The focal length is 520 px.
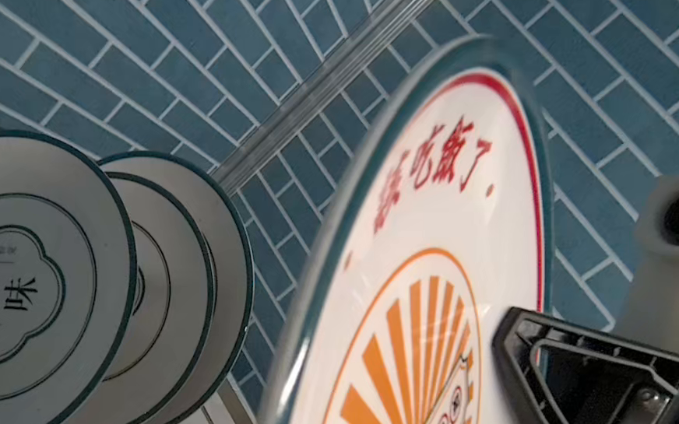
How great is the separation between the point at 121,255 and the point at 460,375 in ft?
0.656

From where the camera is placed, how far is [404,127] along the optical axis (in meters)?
0.095

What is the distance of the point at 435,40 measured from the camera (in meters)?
0.805

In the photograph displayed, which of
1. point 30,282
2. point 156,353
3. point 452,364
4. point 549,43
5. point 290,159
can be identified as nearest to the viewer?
point 452,364

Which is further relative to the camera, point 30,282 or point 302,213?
point 302,213

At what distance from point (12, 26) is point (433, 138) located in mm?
510

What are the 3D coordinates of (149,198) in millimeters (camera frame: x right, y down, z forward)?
(-134, -8, 361)

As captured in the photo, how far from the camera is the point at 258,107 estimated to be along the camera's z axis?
0.791m

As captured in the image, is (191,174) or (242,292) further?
(191,174)

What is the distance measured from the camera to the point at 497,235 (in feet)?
0.554

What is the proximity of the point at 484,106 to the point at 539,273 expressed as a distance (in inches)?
2.97

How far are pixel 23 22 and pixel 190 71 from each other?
0.665 feet

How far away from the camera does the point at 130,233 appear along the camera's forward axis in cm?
27.9

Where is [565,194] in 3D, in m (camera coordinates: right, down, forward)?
(0.265, -0.009, 0.705)

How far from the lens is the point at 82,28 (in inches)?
21.09

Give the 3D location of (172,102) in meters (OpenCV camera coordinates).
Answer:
(-0.213, -0.124, 0.676)

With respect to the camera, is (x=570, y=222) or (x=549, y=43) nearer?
(x=570, y=222)

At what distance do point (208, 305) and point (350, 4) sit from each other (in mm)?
535

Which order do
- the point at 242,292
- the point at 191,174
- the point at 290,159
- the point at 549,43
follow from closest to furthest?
the point at 242,292 < the point at 191,174 < the point at 549,43 < the point at 290,159

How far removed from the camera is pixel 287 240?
0.785 metres

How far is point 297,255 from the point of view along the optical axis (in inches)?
30.52

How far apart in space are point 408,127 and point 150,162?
0.310 m

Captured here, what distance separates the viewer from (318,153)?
2.647 feet
